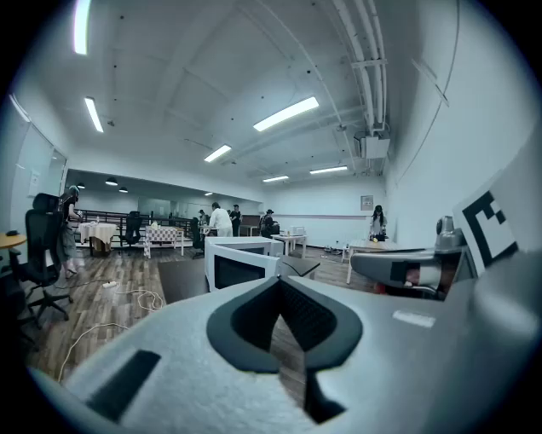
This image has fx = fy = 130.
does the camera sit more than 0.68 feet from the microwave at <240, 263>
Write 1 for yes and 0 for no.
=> 1
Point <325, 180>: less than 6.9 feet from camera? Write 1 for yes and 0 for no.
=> 0
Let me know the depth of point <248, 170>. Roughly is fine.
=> 18 feet
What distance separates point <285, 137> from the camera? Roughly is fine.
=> 10 feet
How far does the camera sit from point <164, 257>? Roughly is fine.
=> 9 feet
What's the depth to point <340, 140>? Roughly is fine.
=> 10 feet
